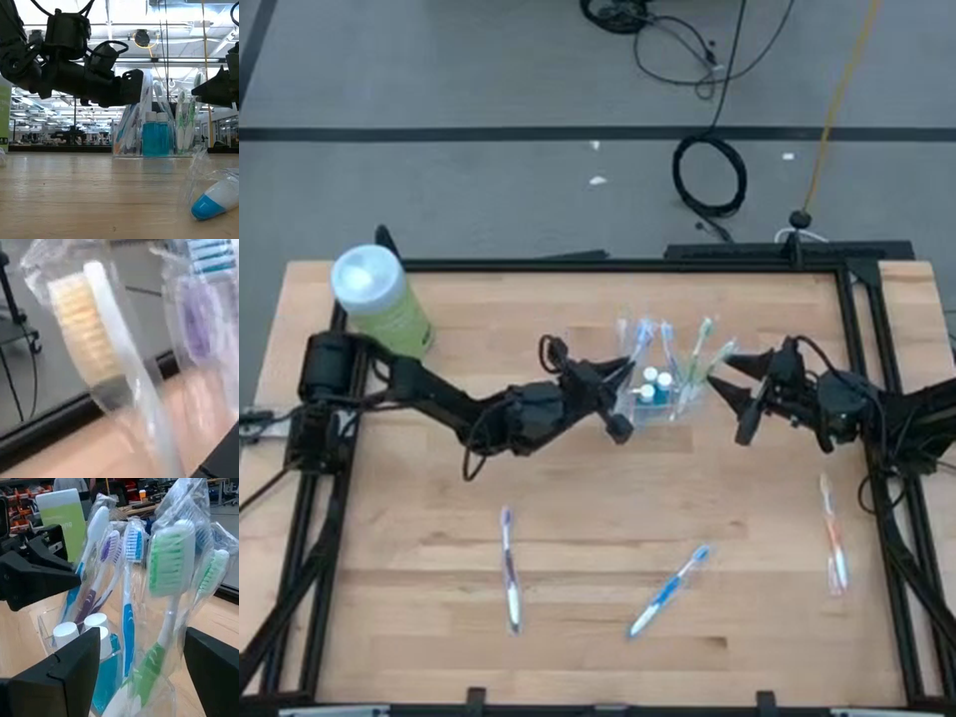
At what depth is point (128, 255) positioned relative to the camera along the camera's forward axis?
200.26 inches

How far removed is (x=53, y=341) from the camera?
3.069m

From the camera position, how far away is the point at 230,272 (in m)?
0.100

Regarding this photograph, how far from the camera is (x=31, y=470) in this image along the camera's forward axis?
1.088 ft

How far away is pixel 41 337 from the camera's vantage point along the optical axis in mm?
3163

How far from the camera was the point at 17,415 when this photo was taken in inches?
88.06

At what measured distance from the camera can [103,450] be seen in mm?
332

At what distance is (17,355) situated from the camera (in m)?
2.928
